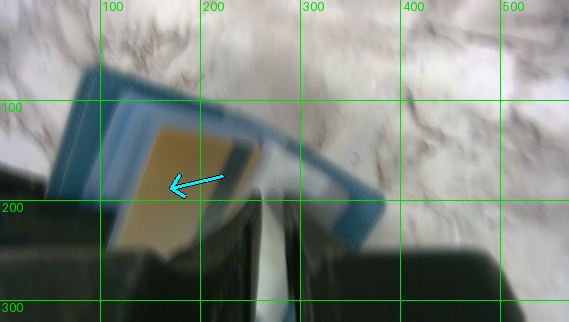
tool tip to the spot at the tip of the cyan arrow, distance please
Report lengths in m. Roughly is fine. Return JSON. {"result_m": 0.05}
